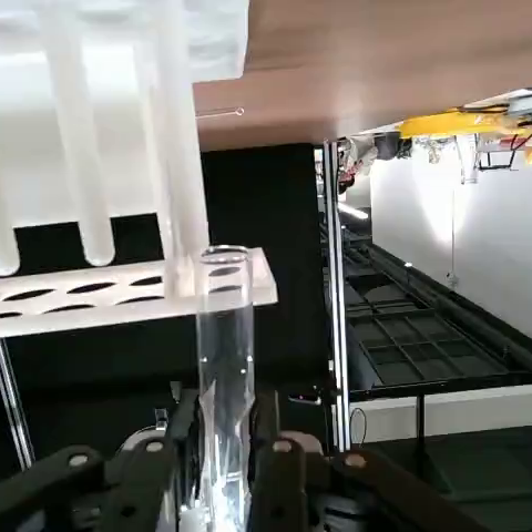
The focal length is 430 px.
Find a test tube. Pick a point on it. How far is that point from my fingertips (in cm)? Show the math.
Where the fingertips would meet: pixel (231, 411), depth ≈ 15.6 cm
Test tube: pixel (224, 274), depth ≈ 12.7 cm
Forward = object depth − fingertip depth = 12.7 − 15.6 = -2.9 cm
Right of the fingertips ≈ -0.1 cm
Down from the fingertips ≈ -5.0 cm
Distance = √(forward² + right² + down²) = √((-2.9)² + (-0.1)² + (-5.0)²) = 5.8 cm
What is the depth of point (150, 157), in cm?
13.6
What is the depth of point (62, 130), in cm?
11.3
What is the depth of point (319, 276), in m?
1.449
